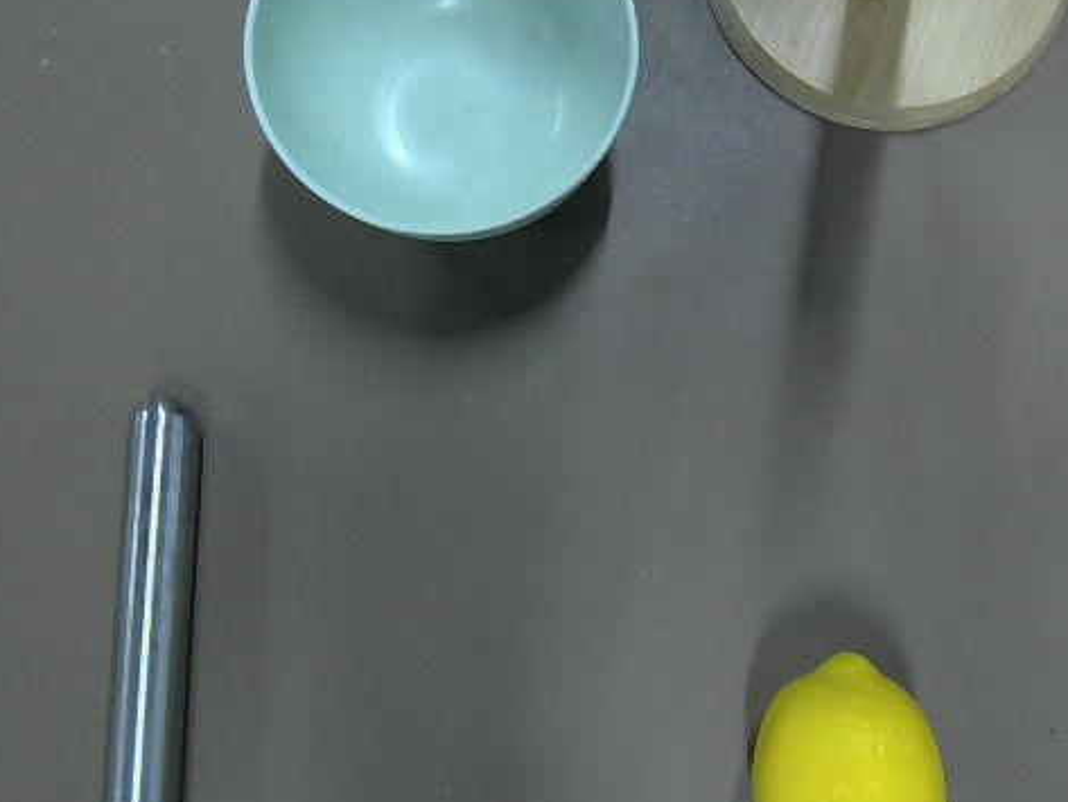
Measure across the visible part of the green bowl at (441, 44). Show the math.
Actual size ≈ 13.2 cm
Edges: (244, 67), (635, 67)
Size in the image = 635 - 244 = 391 px
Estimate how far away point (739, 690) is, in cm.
39.1
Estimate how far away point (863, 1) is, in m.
0.410
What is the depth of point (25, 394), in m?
0.393
